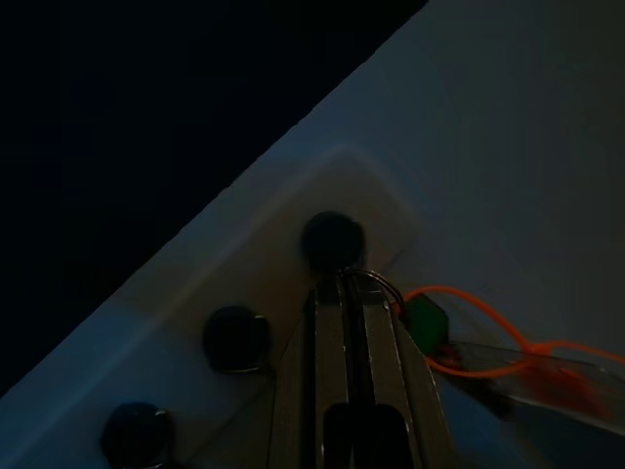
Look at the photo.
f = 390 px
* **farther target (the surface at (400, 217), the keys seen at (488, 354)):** surface at (400, 217)
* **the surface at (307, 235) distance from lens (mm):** 117
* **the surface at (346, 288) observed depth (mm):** 97
